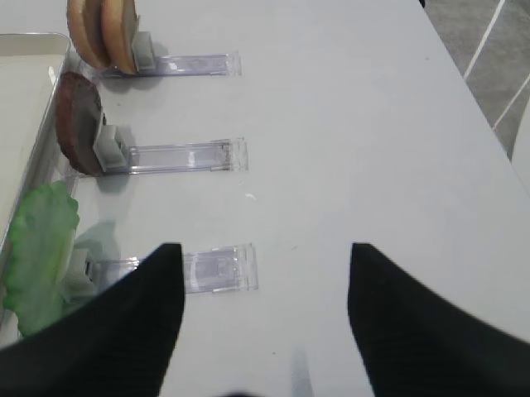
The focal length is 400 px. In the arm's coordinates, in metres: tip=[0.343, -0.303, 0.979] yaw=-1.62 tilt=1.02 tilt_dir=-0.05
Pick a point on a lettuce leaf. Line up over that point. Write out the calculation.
Lettuce leaf: at (37, 248)
Where the gripper would land: (262, 395)
Offset right in the image ≈ -0.144 m
Offset up in the image ≈ 0.069 m
Image right, in the arm's axes = (cos(yaw), sin(yaw)) = (cos(-1.62), sin(-1.62)) = (-0.049, -0.999)
Image up, in the arm's axes = (-sin(yaw), cos(yaw)) = (0.999, -0.049)
Move = offset right × image right + offset up × image up = -0.144 × (-0.049, -0.999) + 0.069 × (0.999, -0.049) = (0.076, 0.140) m
New position = tip + move = (0.343, -0.303) + (0.076, 0.140) = (0.419, -0.163) m
Distance to move = √(0.076² + 0.140²) = 0.159 m
Lined up before the move (within 0.02 m)? 0.159 ≥ 0.02, so no
